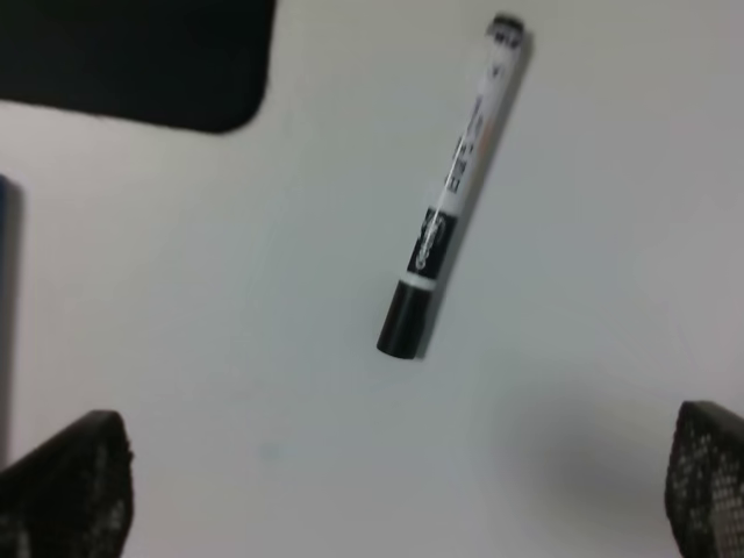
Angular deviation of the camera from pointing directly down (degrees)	7
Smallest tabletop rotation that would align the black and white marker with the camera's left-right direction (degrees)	71
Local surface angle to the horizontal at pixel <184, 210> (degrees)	0
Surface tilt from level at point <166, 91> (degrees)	3
